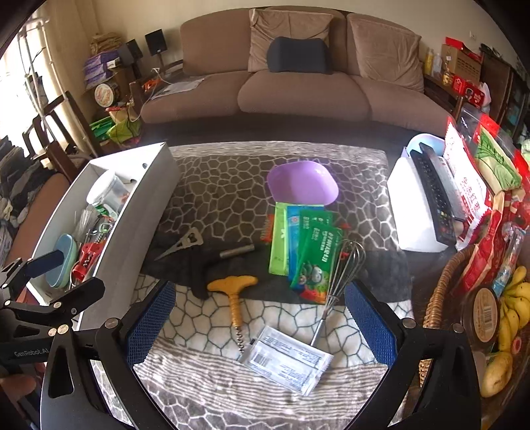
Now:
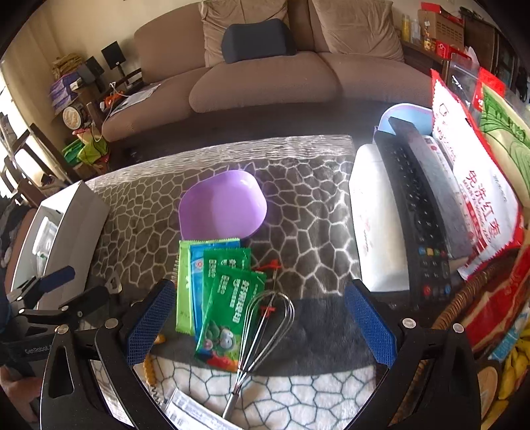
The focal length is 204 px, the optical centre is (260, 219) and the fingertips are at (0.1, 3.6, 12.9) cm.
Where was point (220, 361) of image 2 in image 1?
[310, 294]
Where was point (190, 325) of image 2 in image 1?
[283, 267]
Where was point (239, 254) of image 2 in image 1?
[324, 215]
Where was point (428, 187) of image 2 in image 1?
[441, 185]
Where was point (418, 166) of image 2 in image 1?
[436, 173]
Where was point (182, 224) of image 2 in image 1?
[273, 191]
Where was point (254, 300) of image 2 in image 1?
[338, 245]
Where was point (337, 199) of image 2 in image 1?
[379, 192]
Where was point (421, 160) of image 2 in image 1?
[437, 170]
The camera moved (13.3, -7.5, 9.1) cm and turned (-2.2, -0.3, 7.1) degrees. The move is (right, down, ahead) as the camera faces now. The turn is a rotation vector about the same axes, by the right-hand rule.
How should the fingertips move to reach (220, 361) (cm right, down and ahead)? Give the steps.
In image 1: (310, 294)
Lens distortion: too large to triangulate
Depth by eye ≈ 18.9 cm
Right of the camera ≈ -4.6 cm
Down from the camera ≈ 16.3 cm
From the fingertips = (right, down, depth) − fingertips = (-4.6, 16.3, 18.9) − (0.1, 3.6, 12.9) = (-4.7, 12.7, 6.0) cm
Is that point where the fingertips would close? no
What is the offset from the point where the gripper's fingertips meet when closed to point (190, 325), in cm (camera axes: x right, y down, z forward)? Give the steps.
In image 1: (283, 267)
Lens distortion: too large to triangulate
Depth by eye ≈ 21.7 cm
Right of the camera ≈ -8.7 cm
Down from the camera ≈ 13.1 cm
From the fingertips = (right, down, depth) − fingertips = (-8.7, 13.1, 21.7) − (0.1, 3.6, 12.9) = (-8.8, 9.5, 8.8) cm
Is that point where the fingertips would close? no
